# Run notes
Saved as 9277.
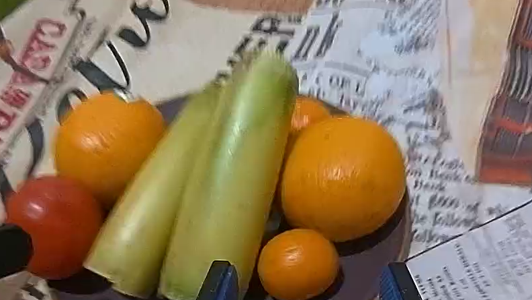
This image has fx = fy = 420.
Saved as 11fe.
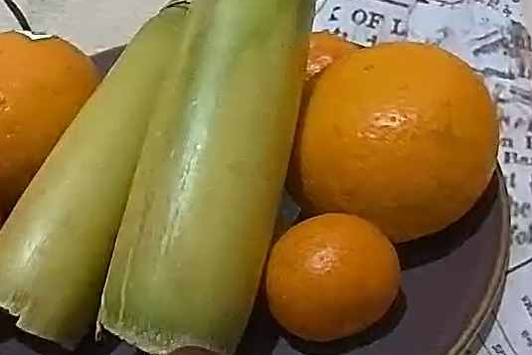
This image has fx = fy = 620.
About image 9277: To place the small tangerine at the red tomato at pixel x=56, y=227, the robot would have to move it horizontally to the left in the image.
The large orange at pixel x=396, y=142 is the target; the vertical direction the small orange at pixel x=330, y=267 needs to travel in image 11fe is up.
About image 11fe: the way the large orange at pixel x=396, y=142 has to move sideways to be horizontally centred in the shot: left.
